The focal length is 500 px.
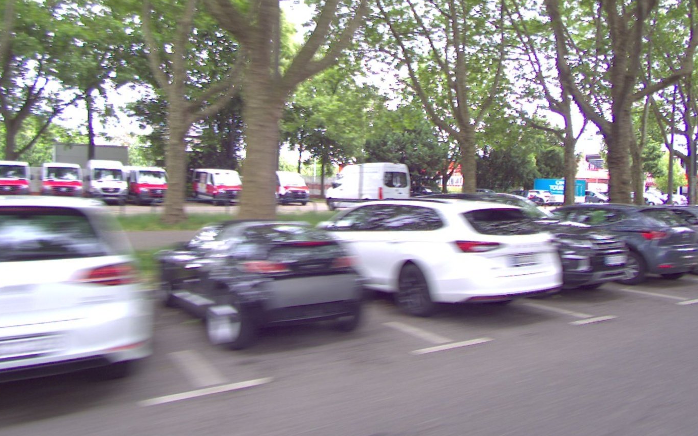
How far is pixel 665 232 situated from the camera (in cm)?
917

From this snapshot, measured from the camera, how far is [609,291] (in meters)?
7.88

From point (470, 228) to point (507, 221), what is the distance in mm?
527

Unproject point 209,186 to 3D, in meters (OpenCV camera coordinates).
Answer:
(-9.22, -2.01, 32.52)

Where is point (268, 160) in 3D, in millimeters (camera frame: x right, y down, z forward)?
(-1672, -1139, 10282)

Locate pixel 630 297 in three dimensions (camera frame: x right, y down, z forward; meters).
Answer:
(4.01, 1.08, 7.47)

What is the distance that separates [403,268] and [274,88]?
5.14 metres

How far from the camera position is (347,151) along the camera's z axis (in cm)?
4145

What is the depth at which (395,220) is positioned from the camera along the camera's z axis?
677 centimetres

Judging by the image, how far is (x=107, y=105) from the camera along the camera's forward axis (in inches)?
1603

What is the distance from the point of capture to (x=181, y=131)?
16040 mm

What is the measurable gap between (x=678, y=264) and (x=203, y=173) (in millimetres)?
29550

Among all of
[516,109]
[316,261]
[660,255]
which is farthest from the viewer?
[516,109]

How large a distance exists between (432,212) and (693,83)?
4261 cm

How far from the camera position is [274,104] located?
1004 cm

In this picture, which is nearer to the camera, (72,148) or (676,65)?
(676,65)

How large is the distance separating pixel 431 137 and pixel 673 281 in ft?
124

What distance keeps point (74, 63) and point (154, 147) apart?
11040 millimetres

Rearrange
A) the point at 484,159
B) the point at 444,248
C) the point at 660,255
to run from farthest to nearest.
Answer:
the point at 484,159 → the point at 660,255 → the point at 444,248

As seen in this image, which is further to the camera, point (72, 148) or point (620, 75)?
point (72, 148)

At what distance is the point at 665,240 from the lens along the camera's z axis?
9.20 metres

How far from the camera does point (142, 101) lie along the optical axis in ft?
123

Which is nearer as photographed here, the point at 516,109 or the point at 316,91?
the point at 516,109
